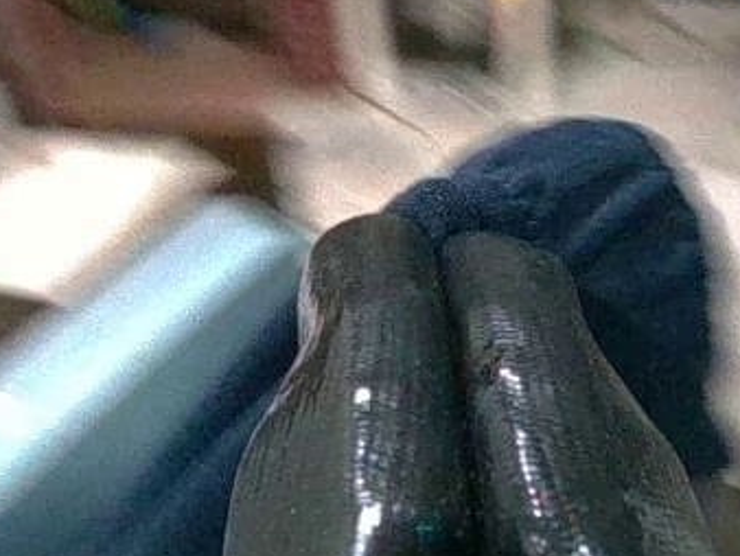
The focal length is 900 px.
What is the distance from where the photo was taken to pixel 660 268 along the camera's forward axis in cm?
10.9

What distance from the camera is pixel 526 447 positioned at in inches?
2.45

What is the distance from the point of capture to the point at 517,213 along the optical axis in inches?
3.98

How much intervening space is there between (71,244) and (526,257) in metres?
0.769

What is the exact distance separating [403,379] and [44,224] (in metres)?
0.824

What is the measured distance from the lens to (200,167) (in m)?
0.863

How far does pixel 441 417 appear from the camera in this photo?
2.56 inches

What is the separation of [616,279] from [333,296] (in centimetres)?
4.4

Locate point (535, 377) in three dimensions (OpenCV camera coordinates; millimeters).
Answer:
(12, 7, 67)

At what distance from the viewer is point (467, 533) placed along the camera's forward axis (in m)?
0.062

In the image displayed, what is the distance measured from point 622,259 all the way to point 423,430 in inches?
2.06

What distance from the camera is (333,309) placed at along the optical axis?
7.4 cm

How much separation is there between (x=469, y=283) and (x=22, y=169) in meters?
0.900

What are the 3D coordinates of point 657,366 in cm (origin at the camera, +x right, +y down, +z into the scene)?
(3.7, 1.1, 11.6)

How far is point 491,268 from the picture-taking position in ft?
0.285

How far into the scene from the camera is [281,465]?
0.063 m

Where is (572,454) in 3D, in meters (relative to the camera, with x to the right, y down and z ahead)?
(0.014, 0.012, 0.061)
